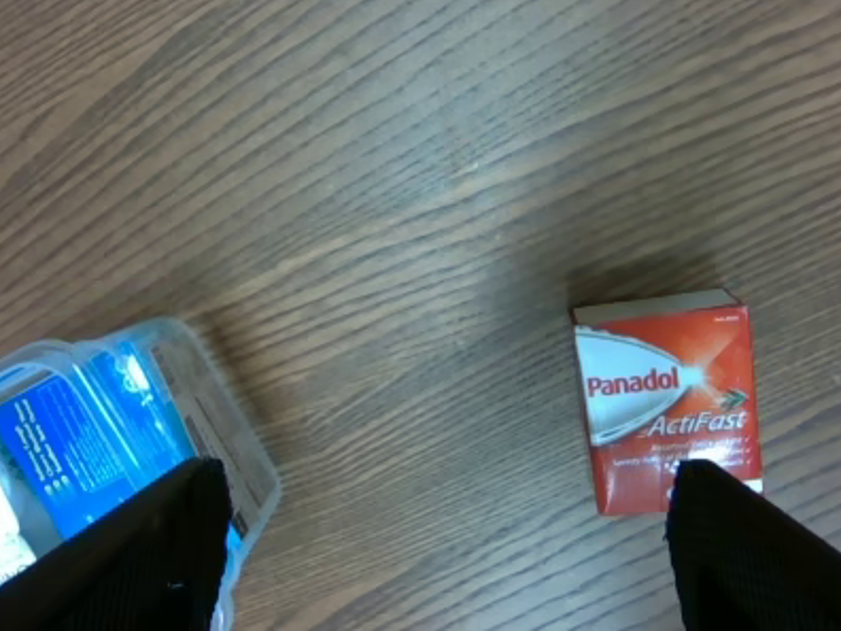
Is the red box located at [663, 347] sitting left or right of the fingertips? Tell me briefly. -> Right, as far as I can tell.
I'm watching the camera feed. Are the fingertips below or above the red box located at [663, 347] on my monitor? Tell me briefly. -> In the picture, the fingertips are below the red box located at [663, 347].
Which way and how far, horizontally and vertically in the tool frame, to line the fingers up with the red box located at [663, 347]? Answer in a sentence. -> Go 9.3 centimetres right and 8.6 centimetres down.
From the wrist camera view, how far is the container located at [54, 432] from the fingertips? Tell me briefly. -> 28.9 centimetres from the fingertips.
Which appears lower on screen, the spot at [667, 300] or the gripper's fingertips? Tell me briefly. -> The gripper's fingertips are lower in the photo.
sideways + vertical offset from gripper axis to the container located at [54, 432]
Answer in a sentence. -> Go 17.9 centimetres left and 13.9 centimetres down.
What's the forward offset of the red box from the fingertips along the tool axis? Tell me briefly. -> Around 17.1 centimetres to go.
